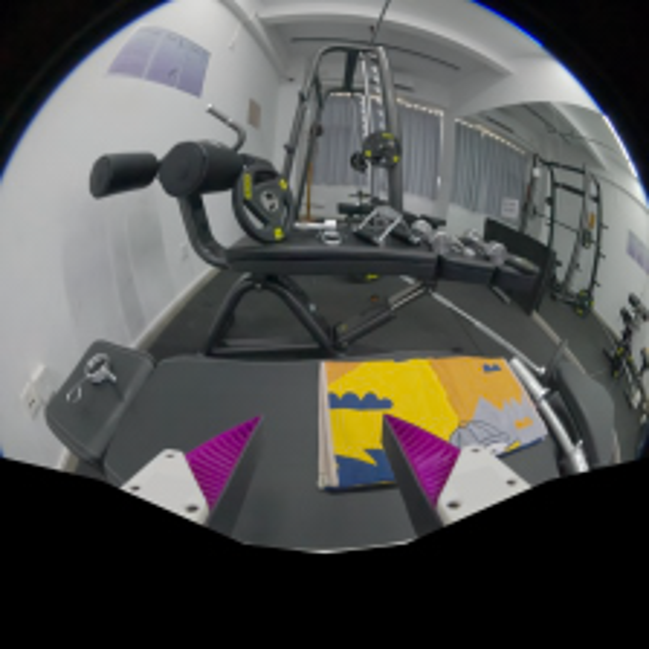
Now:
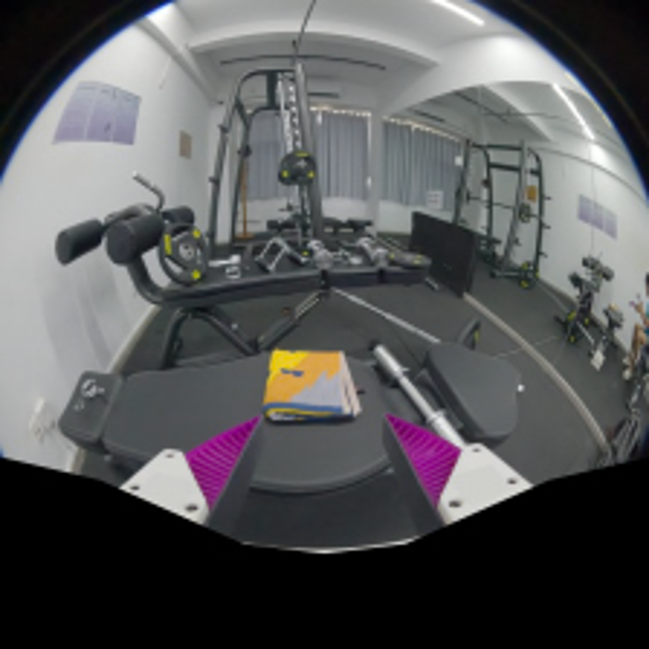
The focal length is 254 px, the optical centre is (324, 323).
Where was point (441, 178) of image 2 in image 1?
[508, 189]
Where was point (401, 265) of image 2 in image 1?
[515, 266]
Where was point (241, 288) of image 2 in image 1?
[338, 258]
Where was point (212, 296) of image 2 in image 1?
[300, 263]
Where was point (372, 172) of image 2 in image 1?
[442, 172]
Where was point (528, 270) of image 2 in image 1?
[585, 298]
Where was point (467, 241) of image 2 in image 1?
[543, 257]
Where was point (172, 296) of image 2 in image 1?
[242, 255]
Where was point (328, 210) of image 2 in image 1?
hidden
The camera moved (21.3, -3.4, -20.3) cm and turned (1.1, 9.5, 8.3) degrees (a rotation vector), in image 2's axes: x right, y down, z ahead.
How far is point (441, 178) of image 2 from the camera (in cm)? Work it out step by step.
In image 1: (508, 189)
Lens distortion: too large to triangulate
Estimated depth ≈ 451.0 cm
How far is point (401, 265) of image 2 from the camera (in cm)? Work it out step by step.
In image 1: (515, 266)
Lens distortion: too large to triangulate
Estimated depth ≈ 103.5 cm
